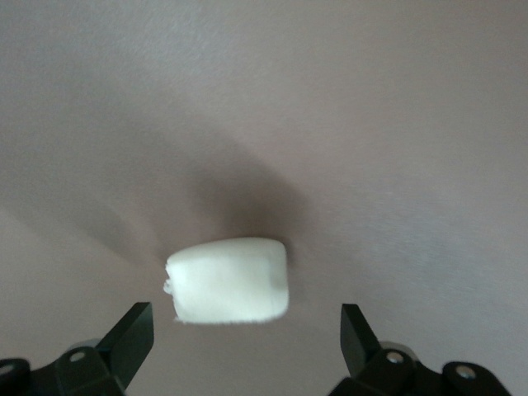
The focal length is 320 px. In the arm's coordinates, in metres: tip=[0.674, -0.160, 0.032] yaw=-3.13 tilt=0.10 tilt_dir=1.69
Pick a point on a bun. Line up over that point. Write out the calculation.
Bun: at (228, 280)
Going straight down, the gripper lands at: (247, 315)
Error right in the picture ~ -0.010 m
Error up in the picture ~ 0.019 m
Picture right, in the arm's axes = (cos(yaw), sin(yaw)) = (cos(-3.13), sin(-3.13)) = (-1.000, -0.012)
Picture up, in the arm's axes = (-sin(yaw), cos(yaw)) = (0.012, -1.000)
Move = error right * picture right + error up * picture up = -0.010 * (-1.000, -0.012) + 0.019 * (0.012, -1.000) = (0.010, -0.019) m
Goal = tip + move = (0.674, -0.160) + (0.010, -0.019) = (0.684, -0.179) m
Distance to move = sqrt(0.010**2 + (-0.019)**2) = 0.021 m
Lined up before moving (within 0.02 m)? 0.021 >= 0.02, so no
